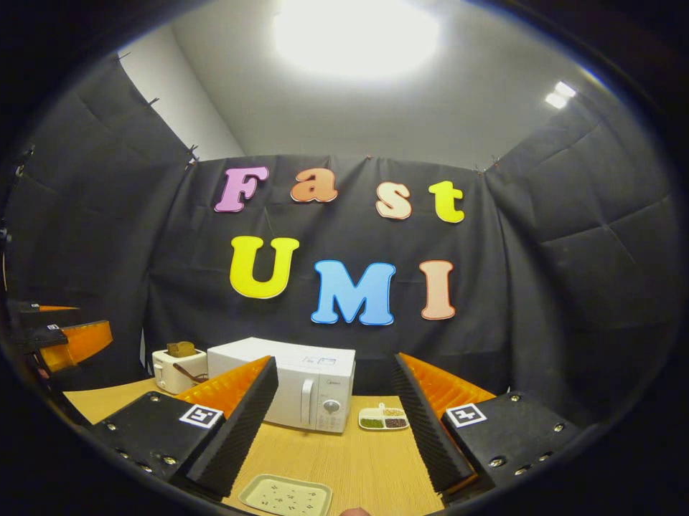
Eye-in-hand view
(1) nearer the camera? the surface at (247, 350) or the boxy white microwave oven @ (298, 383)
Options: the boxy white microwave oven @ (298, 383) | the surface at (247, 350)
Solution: the boxy white microwave oven @ (298, 383)
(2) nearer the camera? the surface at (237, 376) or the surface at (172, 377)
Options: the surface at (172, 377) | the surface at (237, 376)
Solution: the surface at (237, 376)
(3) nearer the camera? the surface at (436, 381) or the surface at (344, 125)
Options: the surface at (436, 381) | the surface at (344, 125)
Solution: the surface at (436, 381)
